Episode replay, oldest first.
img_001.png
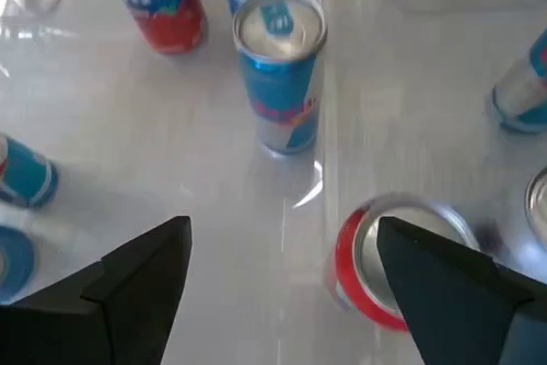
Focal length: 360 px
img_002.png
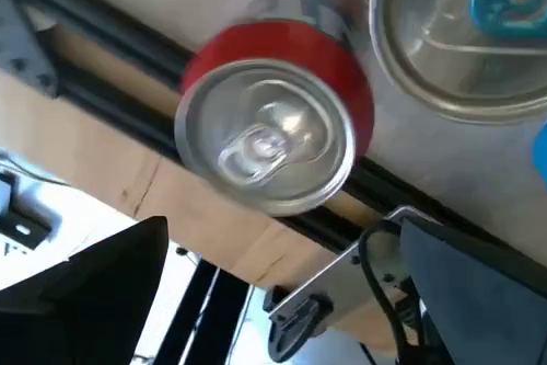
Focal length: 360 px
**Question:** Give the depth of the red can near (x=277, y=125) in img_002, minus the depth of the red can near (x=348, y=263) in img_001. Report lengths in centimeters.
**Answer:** -5.7 centimeters

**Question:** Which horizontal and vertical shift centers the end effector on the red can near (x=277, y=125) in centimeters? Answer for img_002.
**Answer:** 0.4 centimeters to the left; 3.1 centimeters up

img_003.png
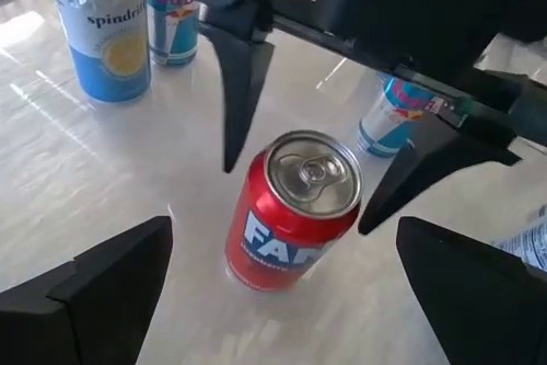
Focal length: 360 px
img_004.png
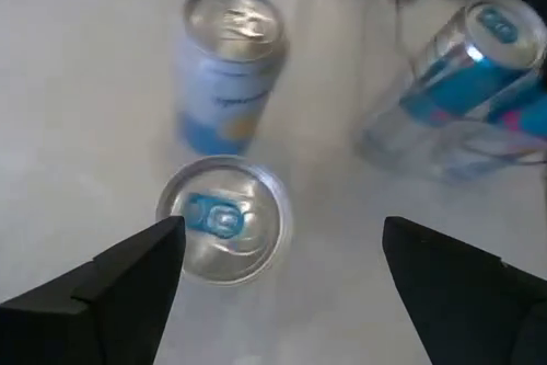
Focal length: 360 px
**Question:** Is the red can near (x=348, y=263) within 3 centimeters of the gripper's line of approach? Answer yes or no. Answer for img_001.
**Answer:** no

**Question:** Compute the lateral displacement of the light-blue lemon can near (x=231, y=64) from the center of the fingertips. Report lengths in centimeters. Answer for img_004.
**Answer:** 2.3 centimeters to the left

